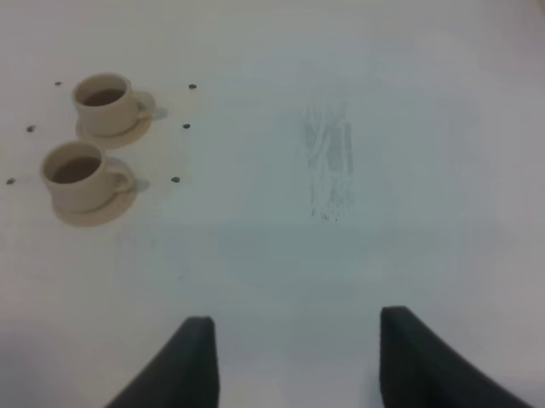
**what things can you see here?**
two beige cups on saucers, some small dark dots, a worn streaky patch on the surface, and two dark gripper fingers.

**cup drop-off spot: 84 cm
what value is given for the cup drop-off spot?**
the cup drop-off spot is given as 84 cm.

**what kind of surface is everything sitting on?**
it's a pale, smooth, bluish-white surface with a scuffed patch on it.

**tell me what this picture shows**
a robot gripper's view of a pale surface with two beige cups on saucers toward the upper left and a worn patch near the top middle.

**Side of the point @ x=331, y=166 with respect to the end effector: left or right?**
right

